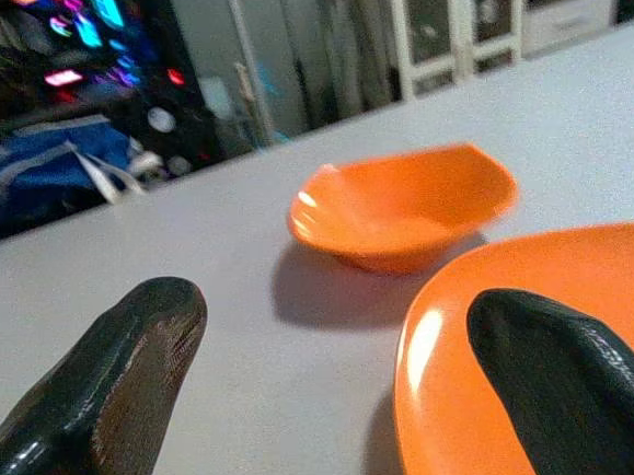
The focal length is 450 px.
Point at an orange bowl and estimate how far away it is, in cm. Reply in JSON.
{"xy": [408, 210], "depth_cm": 40.6}
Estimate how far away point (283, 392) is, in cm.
26.6
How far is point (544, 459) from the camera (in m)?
0.08
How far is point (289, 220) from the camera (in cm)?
36.0
